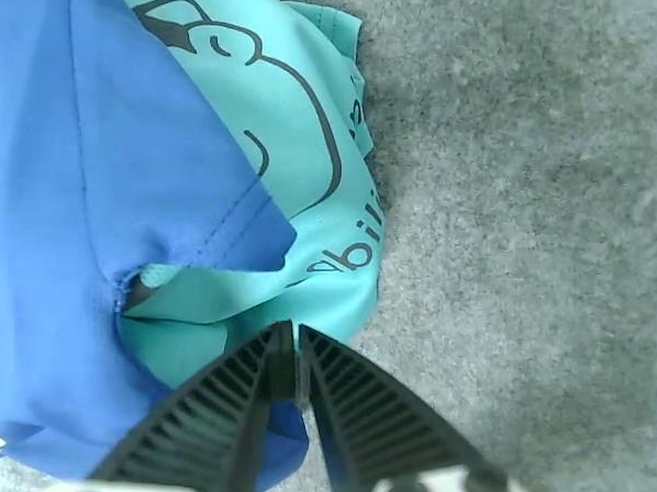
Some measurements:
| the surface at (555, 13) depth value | 21.2 centimeters |
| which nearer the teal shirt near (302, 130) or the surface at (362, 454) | the surface at (362, 454) |
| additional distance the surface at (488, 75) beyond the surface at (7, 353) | 8.4 centimeters |
